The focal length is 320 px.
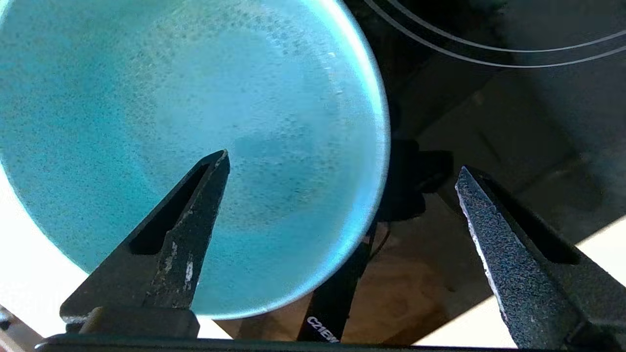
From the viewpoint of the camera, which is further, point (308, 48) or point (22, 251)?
point (22, 251)

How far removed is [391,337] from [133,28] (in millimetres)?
203

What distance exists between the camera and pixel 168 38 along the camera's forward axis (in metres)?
0.141

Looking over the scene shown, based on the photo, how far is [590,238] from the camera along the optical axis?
15.2 cm

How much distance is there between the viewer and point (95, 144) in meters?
0.155

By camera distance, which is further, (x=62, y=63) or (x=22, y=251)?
(x=22, y=251)

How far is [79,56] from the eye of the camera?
0.137 m

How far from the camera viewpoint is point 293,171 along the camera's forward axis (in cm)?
15.3

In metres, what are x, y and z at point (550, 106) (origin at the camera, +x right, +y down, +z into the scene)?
(0.103, -0.032, 0.136)

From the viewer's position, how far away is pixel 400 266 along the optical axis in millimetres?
164

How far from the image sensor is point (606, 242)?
153 millimetres

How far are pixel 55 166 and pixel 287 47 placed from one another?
0.121 metres

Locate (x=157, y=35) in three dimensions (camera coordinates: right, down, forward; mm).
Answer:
(-69, -64, 140)

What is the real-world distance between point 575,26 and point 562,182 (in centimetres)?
6.6

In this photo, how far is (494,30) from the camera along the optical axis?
0.128 m

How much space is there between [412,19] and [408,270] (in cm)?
11.8
